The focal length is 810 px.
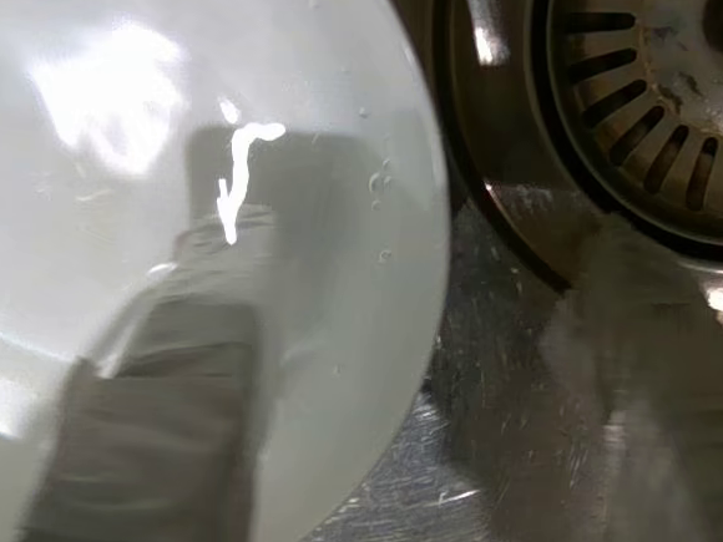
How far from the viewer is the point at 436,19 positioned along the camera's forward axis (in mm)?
156

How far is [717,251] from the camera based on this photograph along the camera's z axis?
6.32 inches

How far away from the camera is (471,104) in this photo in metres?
0.157

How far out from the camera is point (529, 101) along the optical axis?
15.8 cm
